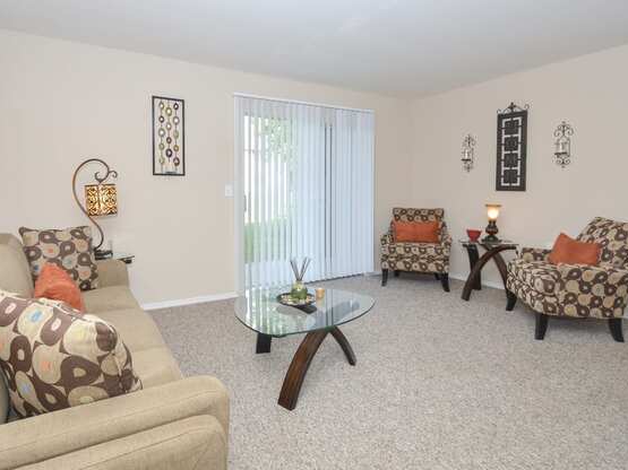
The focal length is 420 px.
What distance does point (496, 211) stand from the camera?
4.66 m

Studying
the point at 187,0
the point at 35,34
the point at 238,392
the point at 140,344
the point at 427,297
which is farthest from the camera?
the point at 427,297

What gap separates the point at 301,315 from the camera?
2.49 meters

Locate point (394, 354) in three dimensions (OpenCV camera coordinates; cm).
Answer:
(56, 84, 296)

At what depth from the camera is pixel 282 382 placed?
2508mm

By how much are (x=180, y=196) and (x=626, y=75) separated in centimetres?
427

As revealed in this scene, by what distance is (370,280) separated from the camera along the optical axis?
17.4 ft

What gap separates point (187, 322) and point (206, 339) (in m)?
0.50

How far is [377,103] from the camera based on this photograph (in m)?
5.61

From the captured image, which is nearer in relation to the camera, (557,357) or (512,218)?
(557,357)

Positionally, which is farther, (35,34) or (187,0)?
(35,34)

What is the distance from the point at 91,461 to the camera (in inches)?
35.3

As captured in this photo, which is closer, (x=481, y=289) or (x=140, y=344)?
(x=140, y=344)

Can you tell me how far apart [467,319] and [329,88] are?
123 inches

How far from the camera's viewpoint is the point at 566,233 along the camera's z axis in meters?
4.34

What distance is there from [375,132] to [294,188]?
1.50 metres

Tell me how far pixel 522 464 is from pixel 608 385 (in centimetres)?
113

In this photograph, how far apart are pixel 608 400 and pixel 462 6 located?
2.64 m

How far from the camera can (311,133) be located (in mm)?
5027

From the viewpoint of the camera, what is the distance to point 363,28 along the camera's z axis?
336 cm

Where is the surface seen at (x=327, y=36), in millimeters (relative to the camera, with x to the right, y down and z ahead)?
(111, -1676, 3520)

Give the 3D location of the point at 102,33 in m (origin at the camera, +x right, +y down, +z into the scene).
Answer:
(-1.74, -1.66, 3.34)

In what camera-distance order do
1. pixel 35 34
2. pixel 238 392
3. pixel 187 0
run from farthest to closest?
pixel 35 34, pixel 187 0, pixel 238 392
